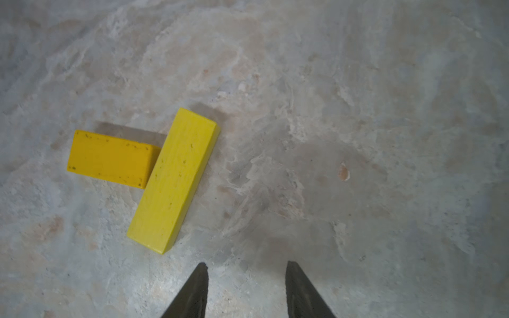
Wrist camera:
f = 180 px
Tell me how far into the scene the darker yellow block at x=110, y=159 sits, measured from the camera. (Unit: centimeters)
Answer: 12.6
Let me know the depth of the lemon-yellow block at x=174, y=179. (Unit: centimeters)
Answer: 12.1
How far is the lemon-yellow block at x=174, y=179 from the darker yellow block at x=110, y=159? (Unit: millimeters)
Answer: 49
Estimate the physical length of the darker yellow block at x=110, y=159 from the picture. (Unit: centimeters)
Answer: 6.2
